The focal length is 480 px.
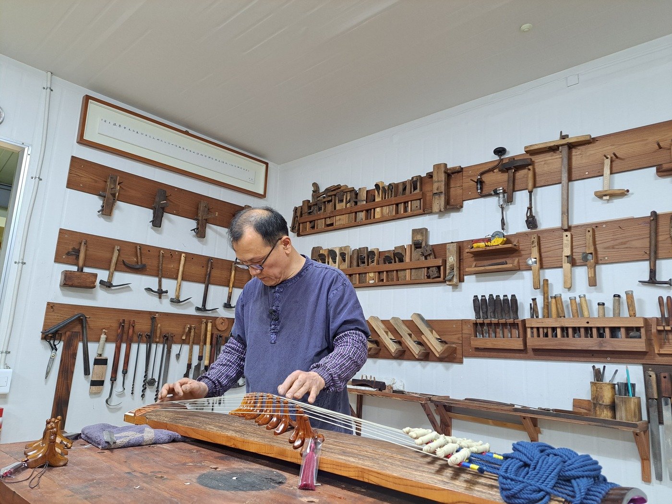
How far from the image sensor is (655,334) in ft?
9.37

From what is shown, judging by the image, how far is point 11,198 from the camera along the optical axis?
149 inches

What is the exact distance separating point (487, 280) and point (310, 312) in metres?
1.91

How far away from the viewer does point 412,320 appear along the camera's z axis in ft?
13.2

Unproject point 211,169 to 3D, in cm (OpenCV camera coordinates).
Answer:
(-129, -85, 499)

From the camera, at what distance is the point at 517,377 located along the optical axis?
338 centimetres

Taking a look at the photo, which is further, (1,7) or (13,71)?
(13,71)

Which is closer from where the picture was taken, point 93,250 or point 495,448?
point 495,448

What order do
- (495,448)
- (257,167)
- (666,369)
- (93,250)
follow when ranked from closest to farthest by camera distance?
(666,369) → (495,448) → (93,250) → (257,167)

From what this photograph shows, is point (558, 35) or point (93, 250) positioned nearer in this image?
point (558, 35)

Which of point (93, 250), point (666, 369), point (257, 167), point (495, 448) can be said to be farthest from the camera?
point (257, 167)

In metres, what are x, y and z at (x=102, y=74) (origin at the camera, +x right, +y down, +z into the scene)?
(-1.91, -1.45, 3.95)

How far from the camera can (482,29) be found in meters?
3.21

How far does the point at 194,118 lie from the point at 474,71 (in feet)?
8.58

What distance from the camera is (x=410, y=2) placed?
117 inches

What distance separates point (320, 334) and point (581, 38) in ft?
8.88

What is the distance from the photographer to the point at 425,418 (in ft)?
12.5

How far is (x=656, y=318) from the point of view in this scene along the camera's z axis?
9.43 feet

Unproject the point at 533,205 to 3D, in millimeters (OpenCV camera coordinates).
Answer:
(1458, -342, 3561)

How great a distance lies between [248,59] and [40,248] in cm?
219

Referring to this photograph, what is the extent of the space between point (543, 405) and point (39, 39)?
441 cm

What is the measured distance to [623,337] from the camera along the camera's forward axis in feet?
9.60

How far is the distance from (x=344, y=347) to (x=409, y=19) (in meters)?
2.24
